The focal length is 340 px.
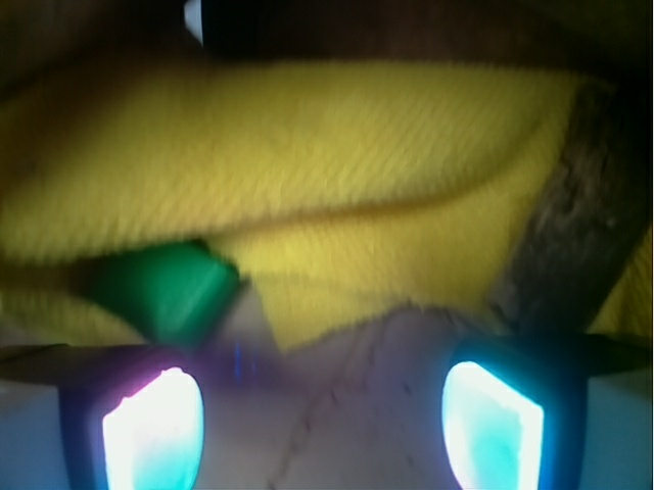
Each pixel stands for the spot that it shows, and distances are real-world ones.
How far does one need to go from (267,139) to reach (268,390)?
0.211 feet

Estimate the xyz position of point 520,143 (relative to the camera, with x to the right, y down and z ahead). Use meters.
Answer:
(0.046, -0.023, 0.071)

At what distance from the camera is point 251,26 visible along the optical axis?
0.303 feet

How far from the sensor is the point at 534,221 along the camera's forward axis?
70 millimetres

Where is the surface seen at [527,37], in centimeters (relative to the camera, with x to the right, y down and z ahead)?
(5.3, -5.2, 7.6)

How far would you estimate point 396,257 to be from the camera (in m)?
0.076

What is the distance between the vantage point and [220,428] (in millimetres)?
88

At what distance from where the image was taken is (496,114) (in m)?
0.067

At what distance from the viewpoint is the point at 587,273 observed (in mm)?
65

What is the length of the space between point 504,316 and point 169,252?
0.256 feet

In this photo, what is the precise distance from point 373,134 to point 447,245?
0.032 meters

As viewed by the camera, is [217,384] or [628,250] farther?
[217,384]

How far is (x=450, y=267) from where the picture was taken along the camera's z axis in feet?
0.251

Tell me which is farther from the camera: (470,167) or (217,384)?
(217,384)

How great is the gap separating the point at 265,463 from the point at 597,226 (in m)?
0.095

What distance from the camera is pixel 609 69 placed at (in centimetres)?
7.0

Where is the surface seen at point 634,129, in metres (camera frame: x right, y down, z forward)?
(0.066, -0.025, 0.061)

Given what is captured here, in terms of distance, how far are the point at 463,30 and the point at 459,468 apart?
0.109 meters

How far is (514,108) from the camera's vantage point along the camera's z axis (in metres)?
0.068
